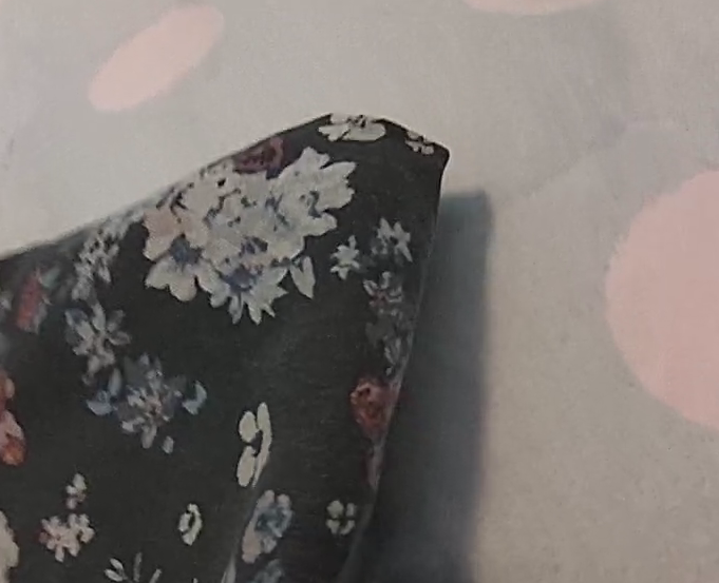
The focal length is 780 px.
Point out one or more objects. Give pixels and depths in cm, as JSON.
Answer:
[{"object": "bedspread", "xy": [628, 78], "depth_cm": 17.7}]

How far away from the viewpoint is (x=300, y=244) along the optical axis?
0.450 feet

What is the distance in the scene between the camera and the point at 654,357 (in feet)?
0.46

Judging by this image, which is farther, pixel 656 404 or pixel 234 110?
pixel 234 110

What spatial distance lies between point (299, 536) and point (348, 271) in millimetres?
44

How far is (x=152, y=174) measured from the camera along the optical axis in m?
0.25

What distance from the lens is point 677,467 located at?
0.415ft

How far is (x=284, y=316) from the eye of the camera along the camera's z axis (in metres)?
0.13

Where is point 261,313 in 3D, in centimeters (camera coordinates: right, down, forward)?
(-1.7, 0.4, 13.8)

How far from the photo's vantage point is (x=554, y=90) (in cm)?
18.6

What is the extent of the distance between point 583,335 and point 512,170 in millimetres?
48

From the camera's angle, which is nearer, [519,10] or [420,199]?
[420,199]

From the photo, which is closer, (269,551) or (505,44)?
(269,551)

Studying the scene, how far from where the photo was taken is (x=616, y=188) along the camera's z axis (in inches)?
6.40

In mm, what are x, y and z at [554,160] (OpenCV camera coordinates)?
(44, -30, 174)

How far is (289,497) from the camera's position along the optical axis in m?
0.11

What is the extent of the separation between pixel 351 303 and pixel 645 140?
0.274 feet
